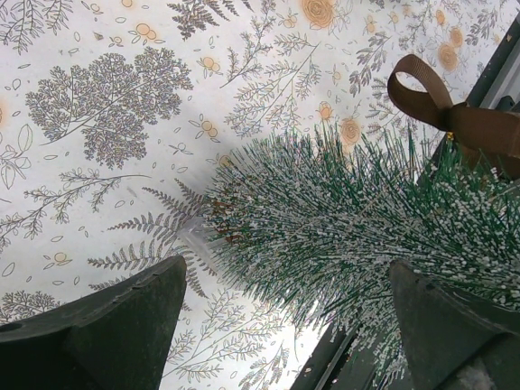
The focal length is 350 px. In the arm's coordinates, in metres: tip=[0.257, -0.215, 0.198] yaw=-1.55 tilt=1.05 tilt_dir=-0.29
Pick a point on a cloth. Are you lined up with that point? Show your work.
Cloth: pixel (129, 97)
Where the gripper would land if lowered straight down: (188, 259)
Gap right in the image ≈ -0.056 m
Gap up in the image ≈ 0.136 m
Image right, in the arm's axes = (cos(yaw), sin(yaw)) = (cos(-1.55), sin(-1.55)) = (0.021, -1.000)
Image up, in the arm's axes = (-sin(yaw), cos(yaw)) = (1.000, 0.021)
Move = gap right × image right + gap up × image up = -0.056 × (0.021, -1.000) + 0.136 × (1.000, 0.021) = (0.135, 0.059) m
Goal = tip + move = (0.257, -0.215) + (0.135, 0.059) = (0.392, -0.156) m
Distance to move = √(0.135² + 0.059²) = 0.147 m
Lined up (within 0.02 m)? 0.147 ≥ 0.02, so no
